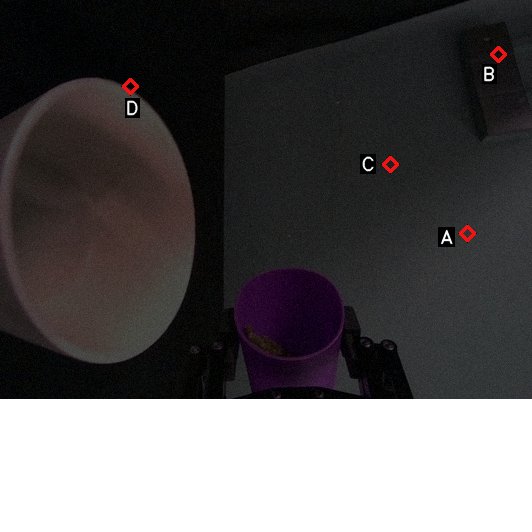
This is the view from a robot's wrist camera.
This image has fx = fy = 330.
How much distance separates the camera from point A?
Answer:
66 centimetres.
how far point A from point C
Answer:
21 centimetres.
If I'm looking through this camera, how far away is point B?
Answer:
70 centimetres.
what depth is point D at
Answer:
30 centimetres.
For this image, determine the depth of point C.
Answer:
73 centimetres.
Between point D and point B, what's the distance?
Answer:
77 centimetres.
